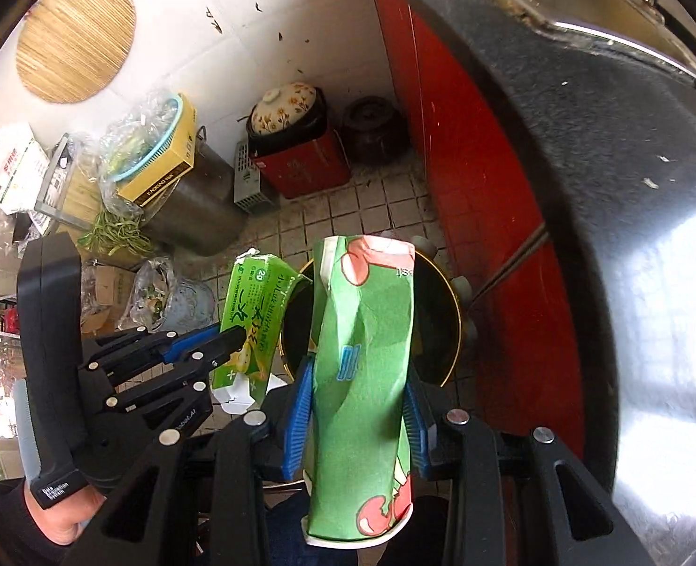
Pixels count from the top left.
<question>From the camera, how far is the surface at column 117, row 221 in millimetres? Number only.</question>
<answer>550</answer>
<question>The surface at column 188, row 189 — depth in millimetres? Number only.</question>
<answer>659</answer>
<question>Is it the surface at column 537, row 341 or the surface at column 259, row 154 that's closer to the camera?</question>
<answer>surface at column 537, row 341</answer>
<question>what depth is the surface at column 319, row 216 at
In millimetres, please. Number only.</question>
<answer>870</answer>
<question>At what distance from the camera does the surface at column 221, row 442 appear in millimetres? Number only.</question>
<answer>60</answer>
<question>Estimate how far from the lens the surface at column 534, row 219 is. In millimetres, please. Number only.</question>
<answer>168</answer>
